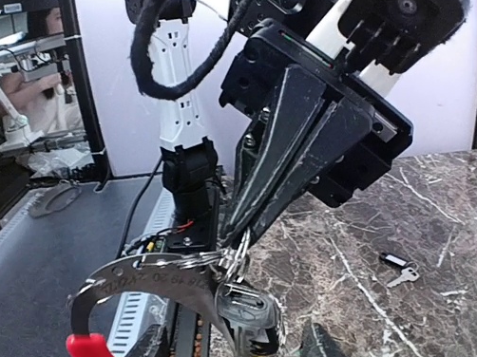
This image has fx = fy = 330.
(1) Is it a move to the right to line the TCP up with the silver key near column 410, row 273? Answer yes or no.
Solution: yes
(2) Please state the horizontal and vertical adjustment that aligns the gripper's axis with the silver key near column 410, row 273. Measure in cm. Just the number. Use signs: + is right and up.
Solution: 24.1, -20.4
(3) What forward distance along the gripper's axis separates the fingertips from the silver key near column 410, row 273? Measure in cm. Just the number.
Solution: 23.1
